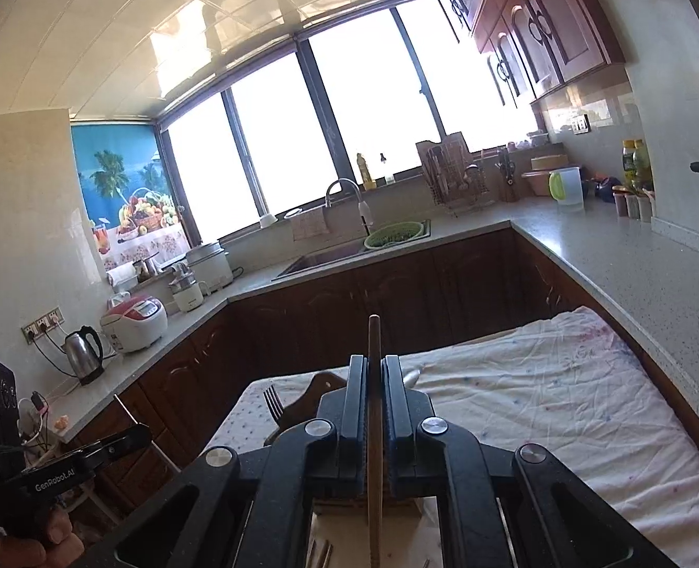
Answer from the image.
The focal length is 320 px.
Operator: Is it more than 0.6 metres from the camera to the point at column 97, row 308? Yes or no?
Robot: Yes
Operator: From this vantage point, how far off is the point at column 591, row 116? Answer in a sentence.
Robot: It's 1.0 metres away.
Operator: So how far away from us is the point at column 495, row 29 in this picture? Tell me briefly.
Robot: Depth: 1.0 metres.
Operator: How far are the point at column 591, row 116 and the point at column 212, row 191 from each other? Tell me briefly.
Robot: Roughly 2.5 metres in a straight line.
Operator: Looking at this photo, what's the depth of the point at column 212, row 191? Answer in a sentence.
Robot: It's 2.2 metres away.
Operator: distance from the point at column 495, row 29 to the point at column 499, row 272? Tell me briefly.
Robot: 1.1 metres or so.
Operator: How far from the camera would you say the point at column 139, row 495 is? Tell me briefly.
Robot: Close to 0.8 metres.
